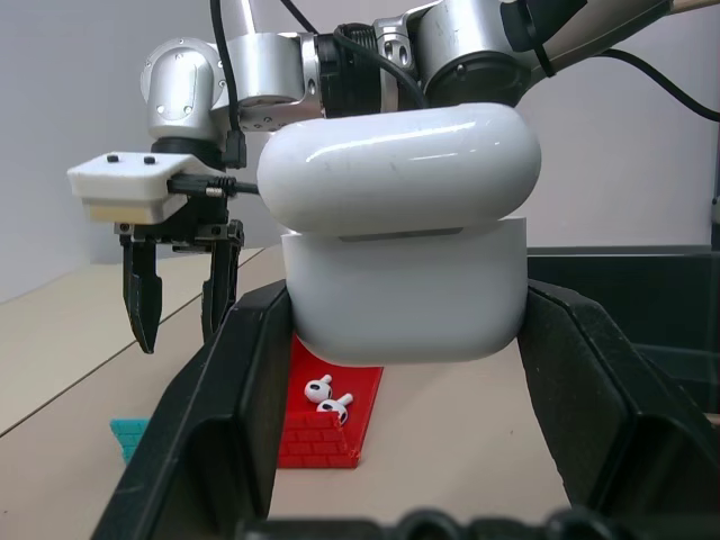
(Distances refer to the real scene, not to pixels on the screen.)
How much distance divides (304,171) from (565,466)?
2.57 inches

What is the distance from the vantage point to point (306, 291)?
8.8 cm

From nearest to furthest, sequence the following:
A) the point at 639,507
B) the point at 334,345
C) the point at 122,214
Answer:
the point at 639,507 → the point at 334,345 → the point at 122,214

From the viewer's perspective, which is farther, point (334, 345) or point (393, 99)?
point (393, 99)

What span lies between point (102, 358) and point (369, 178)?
0.430 m

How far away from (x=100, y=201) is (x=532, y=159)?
0.673 feet

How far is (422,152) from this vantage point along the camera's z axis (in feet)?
0.236

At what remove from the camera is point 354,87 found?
28.8cm

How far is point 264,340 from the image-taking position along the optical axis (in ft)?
0.245

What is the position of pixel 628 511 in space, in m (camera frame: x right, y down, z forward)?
(0.038, 0.034, 0.063)

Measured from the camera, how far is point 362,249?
86mm

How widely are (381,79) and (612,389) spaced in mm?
266

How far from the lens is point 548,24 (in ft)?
0.843

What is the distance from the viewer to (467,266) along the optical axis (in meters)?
0.084

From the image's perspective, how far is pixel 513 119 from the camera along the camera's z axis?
0.073 m

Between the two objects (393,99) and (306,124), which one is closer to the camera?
(306,124)

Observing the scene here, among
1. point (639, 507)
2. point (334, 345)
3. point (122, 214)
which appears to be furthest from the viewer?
point (122, 214)

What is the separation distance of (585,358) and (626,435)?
0.039 feet

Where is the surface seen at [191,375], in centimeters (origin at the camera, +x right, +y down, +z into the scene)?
(-2.5, 1.5, 6.5)

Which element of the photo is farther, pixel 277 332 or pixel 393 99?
pixel 393 99

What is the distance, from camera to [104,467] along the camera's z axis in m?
0.253

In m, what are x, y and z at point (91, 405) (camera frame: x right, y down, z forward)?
(-0.200, 0.100, 0.328)

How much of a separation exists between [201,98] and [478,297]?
0.256m
